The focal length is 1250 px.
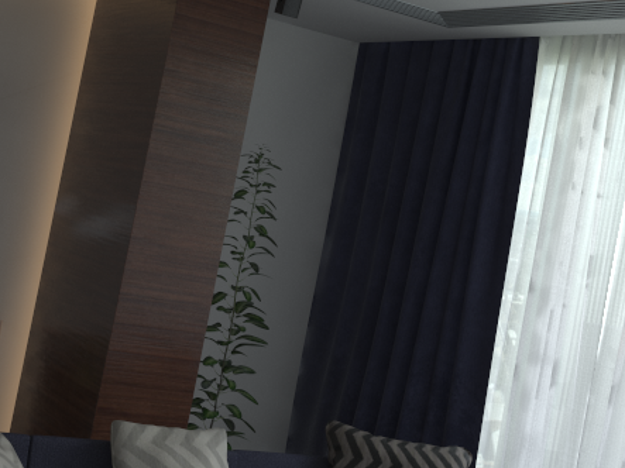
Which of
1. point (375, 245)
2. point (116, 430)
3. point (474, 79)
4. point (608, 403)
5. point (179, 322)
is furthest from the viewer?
point (375, 245)

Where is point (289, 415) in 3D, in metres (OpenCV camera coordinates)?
(-0.13, 1.03, 7.21)

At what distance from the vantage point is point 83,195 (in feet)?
19.8

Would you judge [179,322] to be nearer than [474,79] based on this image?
Yes

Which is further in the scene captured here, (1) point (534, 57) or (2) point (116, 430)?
(1) point (534, 57)

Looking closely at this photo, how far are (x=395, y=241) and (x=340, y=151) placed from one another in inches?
34.8

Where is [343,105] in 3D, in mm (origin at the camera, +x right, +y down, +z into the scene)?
(179, -745, 7158)

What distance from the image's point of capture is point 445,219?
20.3 ft

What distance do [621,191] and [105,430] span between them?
2.46 m

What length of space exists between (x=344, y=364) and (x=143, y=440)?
8.32 ft

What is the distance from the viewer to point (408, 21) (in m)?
6.08

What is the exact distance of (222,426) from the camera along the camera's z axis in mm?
7000

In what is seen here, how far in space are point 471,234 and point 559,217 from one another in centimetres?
54

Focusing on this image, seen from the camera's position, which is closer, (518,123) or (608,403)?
(608,403)

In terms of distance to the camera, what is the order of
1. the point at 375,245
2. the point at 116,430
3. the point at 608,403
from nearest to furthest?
the point at 116,430
the point at 608,403
the point at 375,245

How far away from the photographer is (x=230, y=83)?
18.4ft

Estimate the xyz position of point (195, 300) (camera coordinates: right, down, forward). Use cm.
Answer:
(-53, 30, 566)

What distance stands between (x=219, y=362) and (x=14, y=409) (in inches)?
41.8

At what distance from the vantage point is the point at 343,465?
4.90m

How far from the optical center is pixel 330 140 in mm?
7139

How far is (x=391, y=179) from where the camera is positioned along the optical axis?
6.66 metres

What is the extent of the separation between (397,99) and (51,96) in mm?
1856

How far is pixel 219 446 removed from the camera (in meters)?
4.60
